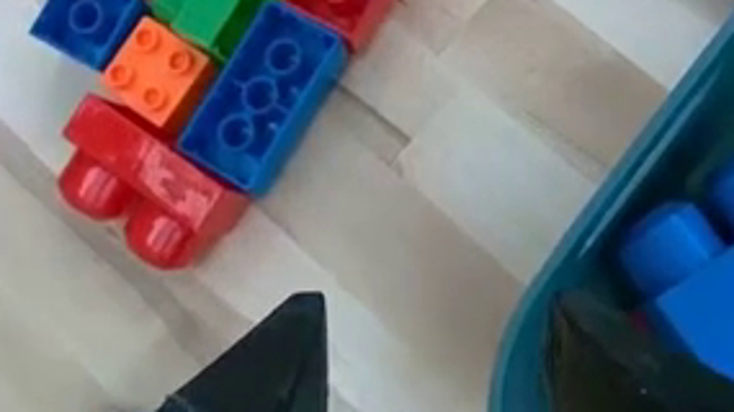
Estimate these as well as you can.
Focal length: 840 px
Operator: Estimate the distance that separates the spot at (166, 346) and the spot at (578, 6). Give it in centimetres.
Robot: 19.8 cm
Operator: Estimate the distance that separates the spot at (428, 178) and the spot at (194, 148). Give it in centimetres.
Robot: 8.5 cm
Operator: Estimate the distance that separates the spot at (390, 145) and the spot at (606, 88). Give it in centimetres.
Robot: 8.1 cm
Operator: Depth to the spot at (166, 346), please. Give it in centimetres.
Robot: 31.1 cm
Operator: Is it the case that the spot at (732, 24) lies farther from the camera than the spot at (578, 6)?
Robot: no
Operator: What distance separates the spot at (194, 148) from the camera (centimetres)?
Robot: 29.7 cm
